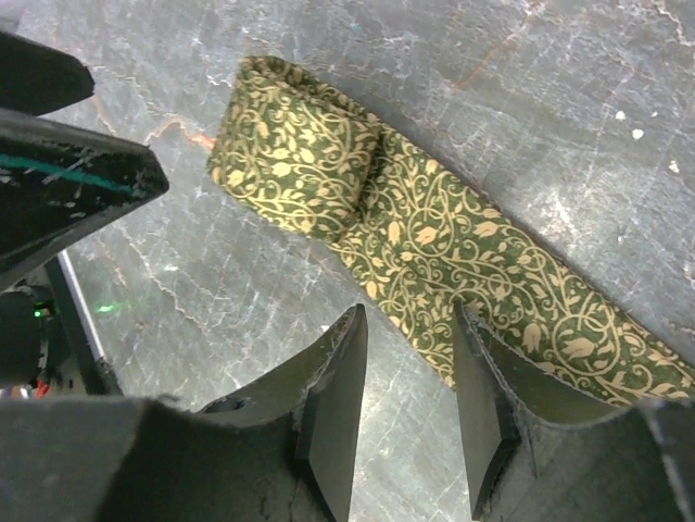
how much distance between gripper fingers and the olive-green vine-patterned fabric necktie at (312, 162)
Tell me briefly.
That's about 5.7 cm.

